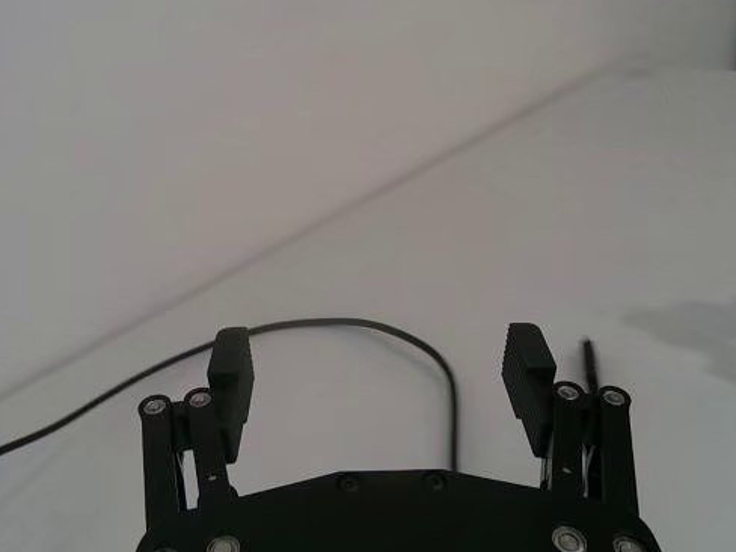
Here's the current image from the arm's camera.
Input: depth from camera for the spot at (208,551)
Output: approx. 100 mm
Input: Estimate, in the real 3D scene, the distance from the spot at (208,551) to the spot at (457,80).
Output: approx. 560 mm
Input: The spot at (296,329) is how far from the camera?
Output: approx. 419 mm
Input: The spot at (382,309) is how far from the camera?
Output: approx. 418 mm
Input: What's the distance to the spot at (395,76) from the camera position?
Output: approx. 539 mm
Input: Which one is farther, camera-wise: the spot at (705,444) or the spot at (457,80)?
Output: the spot at (457,80)
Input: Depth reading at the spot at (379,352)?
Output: approx. 380 mm
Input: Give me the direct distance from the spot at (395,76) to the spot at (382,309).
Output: approx. 238 mm
